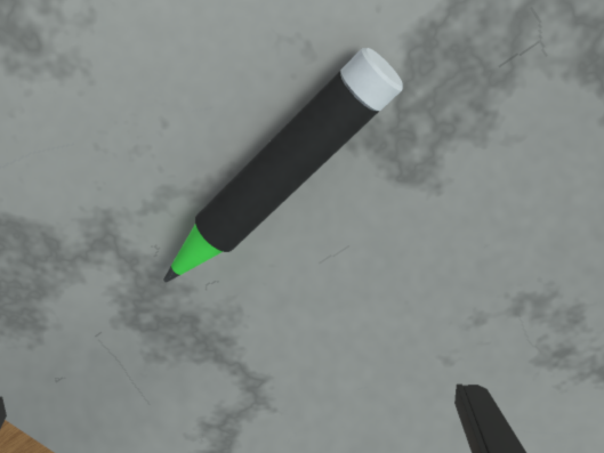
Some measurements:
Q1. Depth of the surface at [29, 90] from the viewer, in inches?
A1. 8.6in

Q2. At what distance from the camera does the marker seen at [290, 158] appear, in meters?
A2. 0.215m

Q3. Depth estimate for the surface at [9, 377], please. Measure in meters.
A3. 0.285m

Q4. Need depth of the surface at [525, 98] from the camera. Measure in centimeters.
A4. 22.2cm

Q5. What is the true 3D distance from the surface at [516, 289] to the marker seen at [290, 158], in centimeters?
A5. 10.1cm

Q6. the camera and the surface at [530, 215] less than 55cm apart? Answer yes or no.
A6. Yes

